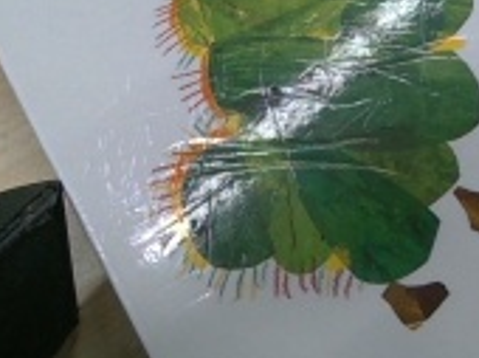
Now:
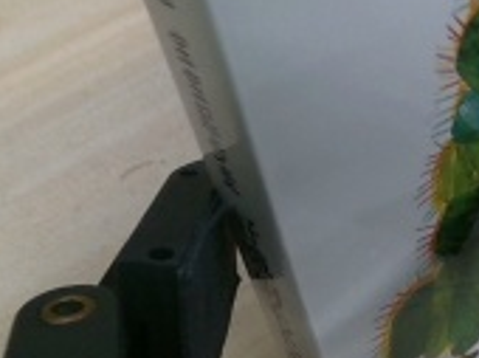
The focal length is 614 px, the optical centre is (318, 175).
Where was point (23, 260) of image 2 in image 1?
out of view
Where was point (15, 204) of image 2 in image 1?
out of view
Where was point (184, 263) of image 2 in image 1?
on the gripper
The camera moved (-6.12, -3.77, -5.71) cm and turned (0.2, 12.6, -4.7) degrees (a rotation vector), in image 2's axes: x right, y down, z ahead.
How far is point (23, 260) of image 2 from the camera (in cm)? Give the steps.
Match in image 1: out of view, so can't triangulate
Depth by eye ≈ 14.4 cm
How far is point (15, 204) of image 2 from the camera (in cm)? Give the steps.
Match in image 1: out of view, so can't triangulate
Depth by eye ≈ 14.9 cm
